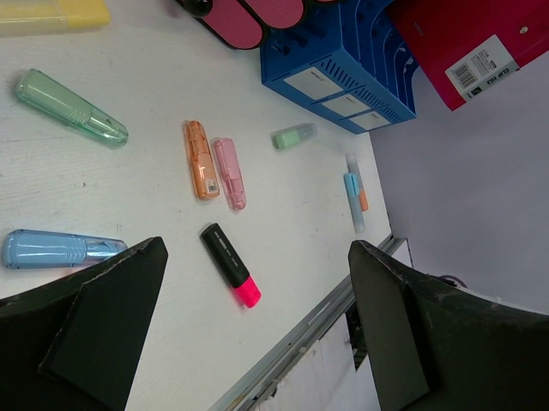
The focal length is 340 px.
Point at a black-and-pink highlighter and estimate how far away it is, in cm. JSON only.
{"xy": [230, 265], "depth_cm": 36.8}
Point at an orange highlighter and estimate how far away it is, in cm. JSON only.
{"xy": [200, 159], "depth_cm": 35.6}
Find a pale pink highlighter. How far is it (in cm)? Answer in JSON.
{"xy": [230, 174], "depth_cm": 38.9}
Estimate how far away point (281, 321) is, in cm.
44.6
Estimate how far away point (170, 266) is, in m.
0.325
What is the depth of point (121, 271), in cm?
10.7
